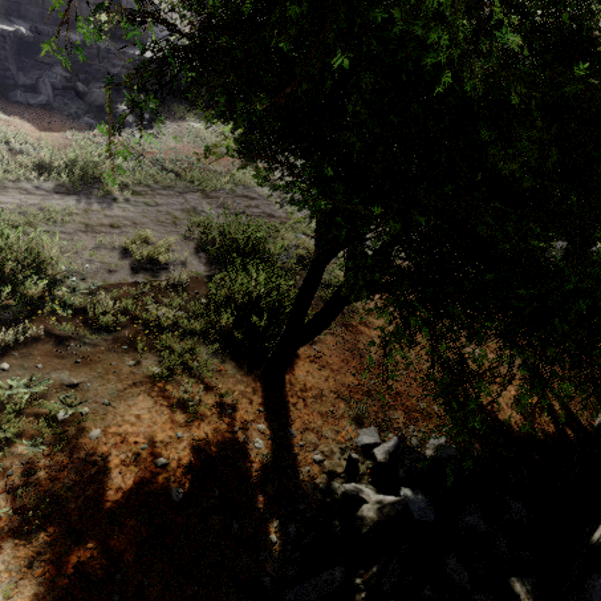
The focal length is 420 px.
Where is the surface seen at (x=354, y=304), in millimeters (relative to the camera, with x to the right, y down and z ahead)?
(1203, 46, 9156)

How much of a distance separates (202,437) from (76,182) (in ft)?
20.9

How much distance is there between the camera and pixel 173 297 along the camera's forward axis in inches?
281

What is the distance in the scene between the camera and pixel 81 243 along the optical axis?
7319 millimetres

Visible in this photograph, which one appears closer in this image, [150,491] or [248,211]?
[150,491]

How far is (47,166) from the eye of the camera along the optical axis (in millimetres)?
9281

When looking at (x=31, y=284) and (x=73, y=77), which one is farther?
(x=73, y=77)

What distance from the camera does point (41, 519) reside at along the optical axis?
421 cm

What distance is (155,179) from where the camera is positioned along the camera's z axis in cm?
1049

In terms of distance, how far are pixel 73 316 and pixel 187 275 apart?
6.87 ft

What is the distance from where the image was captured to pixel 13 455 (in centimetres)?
456

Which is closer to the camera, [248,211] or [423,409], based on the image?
[423,409]

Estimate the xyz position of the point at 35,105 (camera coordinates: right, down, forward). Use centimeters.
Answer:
(-700, -525, 1158)

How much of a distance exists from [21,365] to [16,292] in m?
1.29

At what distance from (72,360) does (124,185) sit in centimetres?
531

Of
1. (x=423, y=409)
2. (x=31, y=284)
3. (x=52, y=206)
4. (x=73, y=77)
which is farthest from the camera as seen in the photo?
(x=73, y=77)

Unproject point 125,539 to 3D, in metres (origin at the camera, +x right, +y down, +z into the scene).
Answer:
(-1.55, 2.13, 4.29)

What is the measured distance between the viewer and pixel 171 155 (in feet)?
39.7

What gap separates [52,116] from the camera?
11547 mm

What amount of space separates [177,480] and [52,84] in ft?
40.0

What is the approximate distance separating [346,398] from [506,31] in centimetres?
588

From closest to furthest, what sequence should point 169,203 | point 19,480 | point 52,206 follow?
1. point 19,480
2. point 52,206
3. point 169,203

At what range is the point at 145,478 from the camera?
187 inches
